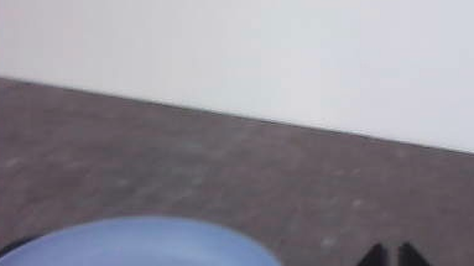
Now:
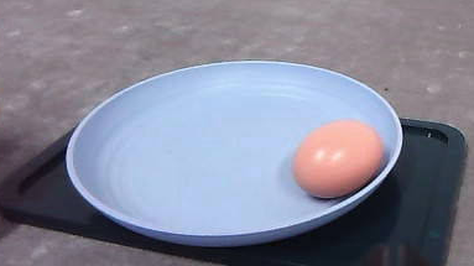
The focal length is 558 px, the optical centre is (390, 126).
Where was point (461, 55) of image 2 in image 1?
[355, 204]
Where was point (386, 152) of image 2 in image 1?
out of view
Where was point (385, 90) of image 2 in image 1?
[281, 244]
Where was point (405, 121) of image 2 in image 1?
out of view
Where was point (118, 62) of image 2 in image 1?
[1, 204]
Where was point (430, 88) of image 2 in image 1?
[324, 241]
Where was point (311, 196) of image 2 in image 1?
out of view
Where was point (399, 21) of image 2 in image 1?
[299, 164]
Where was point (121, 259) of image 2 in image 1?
out of view
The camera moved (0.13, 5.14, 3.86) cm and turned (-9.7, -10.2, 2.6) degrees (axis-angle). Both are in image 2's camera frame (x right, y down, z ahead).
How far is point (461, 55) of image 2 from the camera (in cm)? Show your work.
Same point in image 1: (355, 204)
Lens distortion: small
With the camera's turn undone = (355, 204) rotated by (9.7, 10.2, -2.6) degrees = (456, 108)
Shift in y = 108 - 55 = 53 px
Pixels from centre = 108 - 126 = -18 px
Depth = (focal length · move down - pixels from centre · move ahead) / shift = (558 · 5.14 - (-18) · 3.86) / 53 = (2868.12 - (-69.48)) / 53 = 2937.6 / 53 = 55.4 cm
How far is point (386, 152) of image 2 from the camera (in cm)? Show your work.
Same point in image 1: out of view, so can't triangulate
Depth by eye ≈ 34.9 cm
